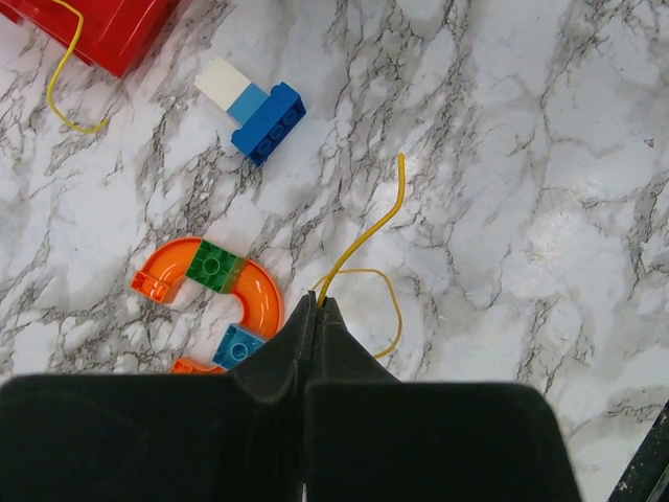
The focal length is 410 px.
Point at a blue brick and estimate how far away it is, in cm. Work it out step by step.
Pixel: (282, 110)
Opposite edges: (244, 153), (296, 93)
Apparent span = √((296 − 244)² + (153 − 93)²) = 79 px
Real span ≈ 6.3 cm
Depth = focal length × real span / apparent span = 410 × 6.3 / 79 = 32.7 cm
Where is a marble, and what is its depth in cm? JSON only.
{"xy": [524, 251], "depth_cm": 32.6}
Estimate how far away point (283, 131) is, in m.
0.347
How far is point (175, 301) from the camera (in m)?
0.348
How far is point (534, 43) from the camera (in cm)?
34.1
